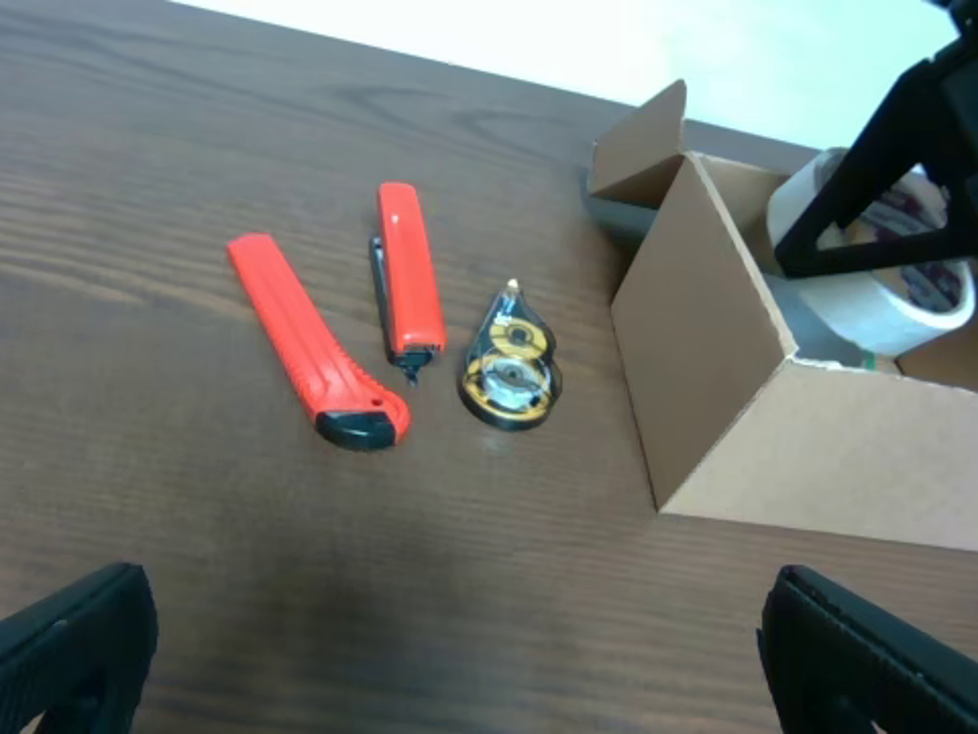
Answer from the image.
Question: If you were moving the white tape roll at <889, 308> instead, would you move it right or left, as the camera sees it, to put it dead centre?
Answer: Left.

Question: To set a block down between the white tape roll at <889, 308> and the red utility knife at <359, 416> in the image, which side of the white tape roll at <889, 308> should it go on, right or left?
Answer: Left.

